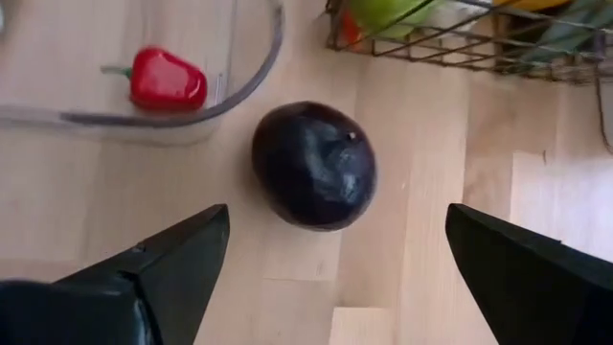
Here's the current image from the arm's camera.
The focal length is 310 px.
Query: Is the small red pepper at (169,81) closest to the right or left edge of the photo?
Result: Left
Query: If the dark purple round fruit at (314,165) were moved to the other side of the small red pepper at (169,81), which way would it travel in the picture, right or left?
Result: Left
